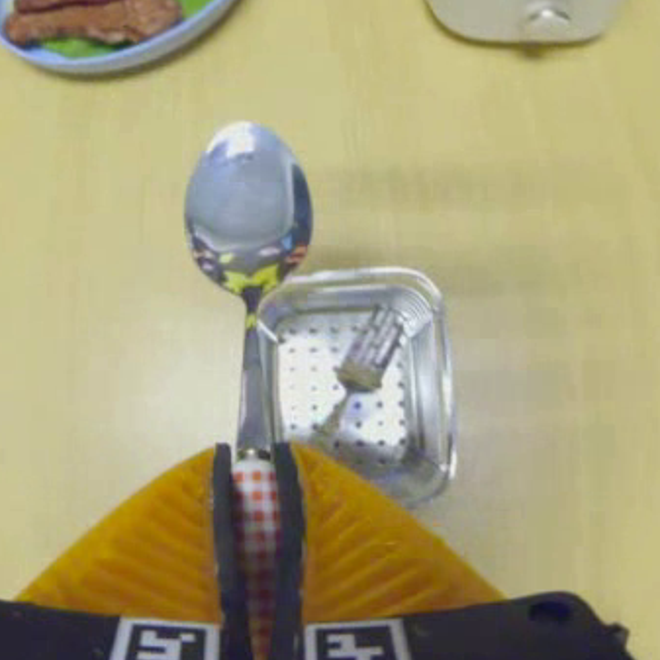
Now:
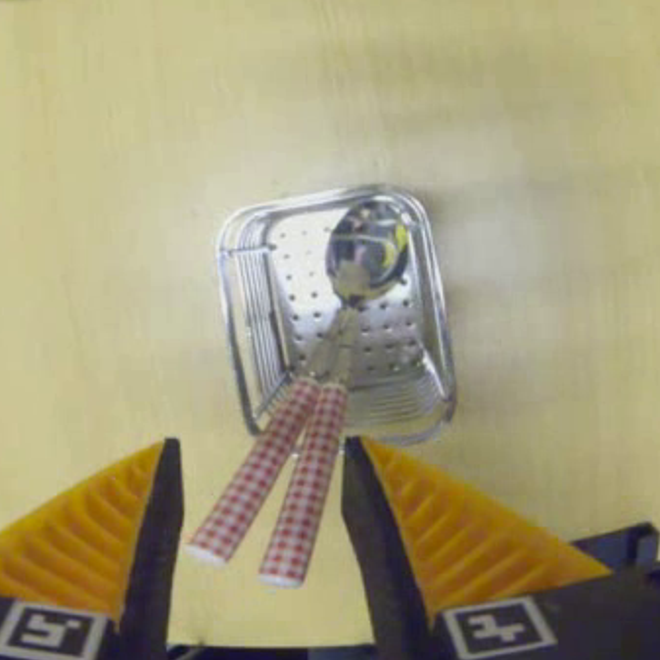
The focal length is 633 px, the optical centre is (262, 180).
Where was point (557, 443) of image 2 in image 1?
[530, 547]
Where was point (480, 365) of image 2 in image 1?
[470, 460]
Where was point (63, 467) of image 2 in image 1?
[25, 530]
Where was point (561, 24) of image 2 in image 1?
[565, 163]
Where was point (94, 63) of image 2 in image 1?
[136, 153]
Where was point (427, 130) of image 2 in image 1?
[436, 248]
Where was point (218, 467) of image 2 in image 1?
hidden
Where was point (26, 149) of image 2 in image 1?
[54, 221]
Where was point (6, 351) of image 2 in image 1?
out of view
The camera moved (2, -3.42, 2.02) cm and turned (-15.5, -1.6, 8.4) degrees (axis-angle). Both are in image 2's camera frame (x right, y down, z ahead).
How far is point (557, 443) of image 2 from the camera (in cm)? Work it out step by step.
In image 1: (530, 547)
Lens distortion: too large to triangulate
Depth ≈ 27.4 cm
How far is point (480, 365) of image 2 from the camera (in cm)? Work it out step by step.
In image 1: (470, 460)
Lens distortion: too large to triangulate
Depth ≈ 29.0 cm
